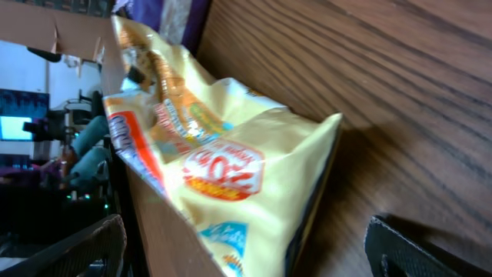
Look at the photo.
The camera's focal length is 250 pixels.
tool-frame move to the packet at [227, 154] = left: 1 cm, up: 2 cm, forward: 2 cm
